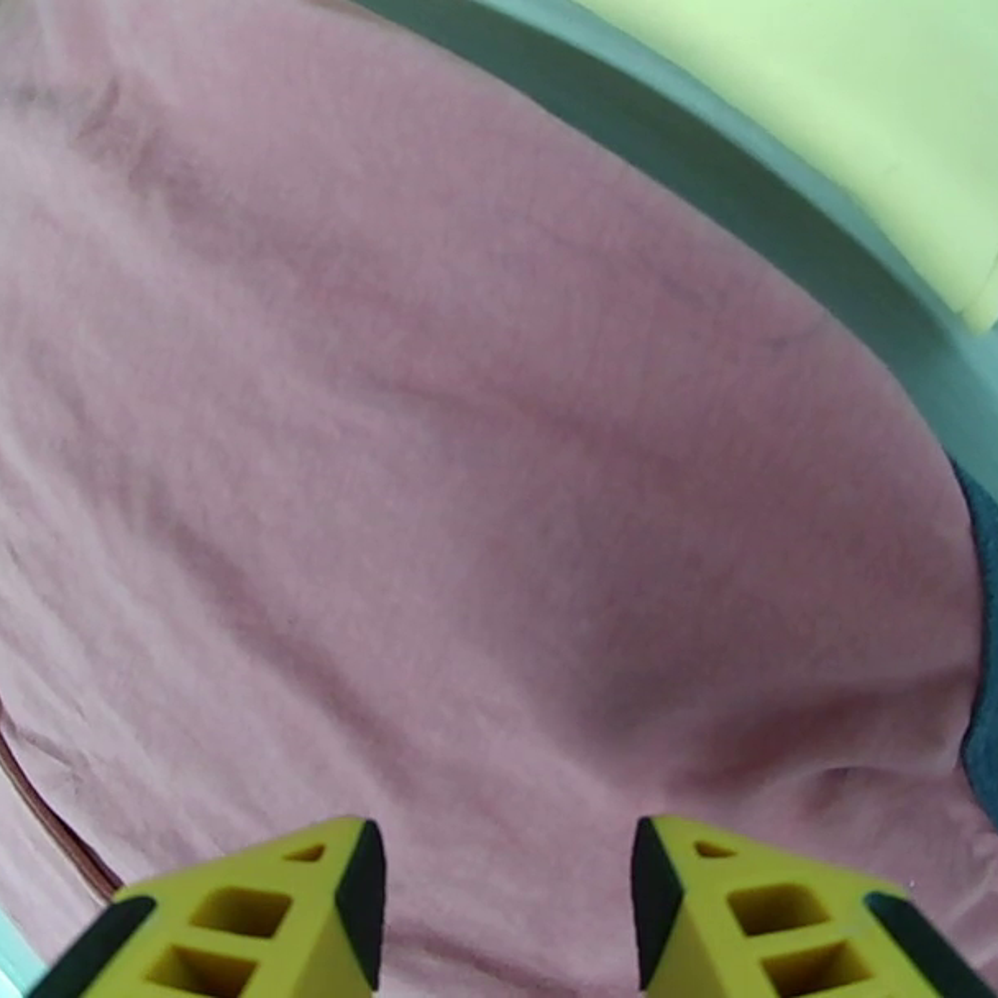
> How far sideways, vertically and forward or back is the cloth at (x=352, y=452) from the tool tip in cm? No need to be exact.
Left by 4 cm, then up by 3 cm, then forward by 7 cm
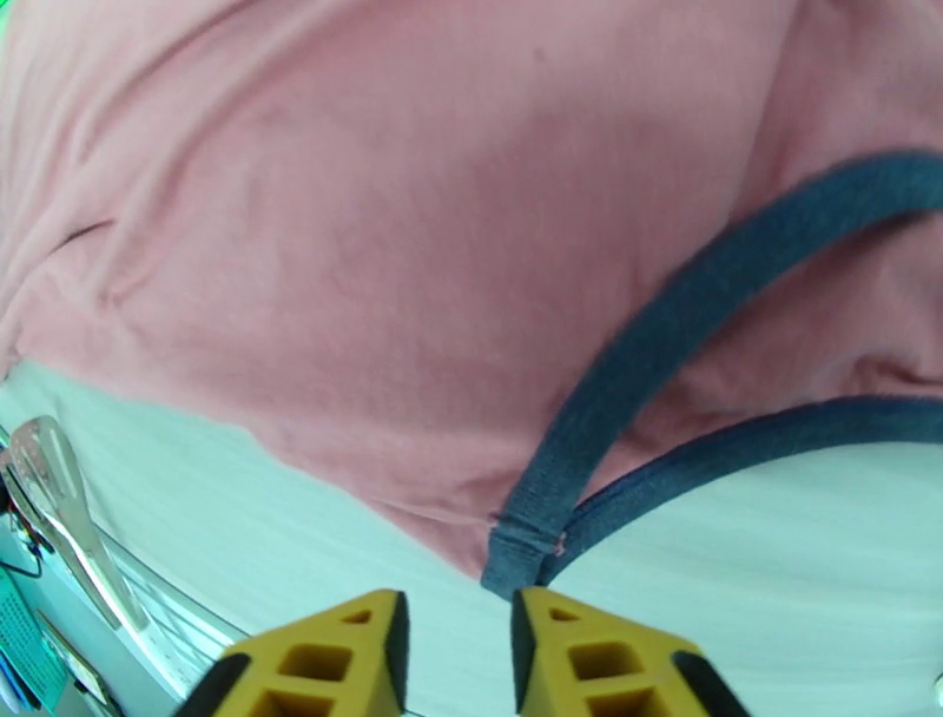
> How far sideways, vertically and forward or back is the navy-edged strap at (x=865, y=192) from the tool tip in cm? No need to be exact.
Right by 10 cm, then up by 8 cm, then forward by 4 cm
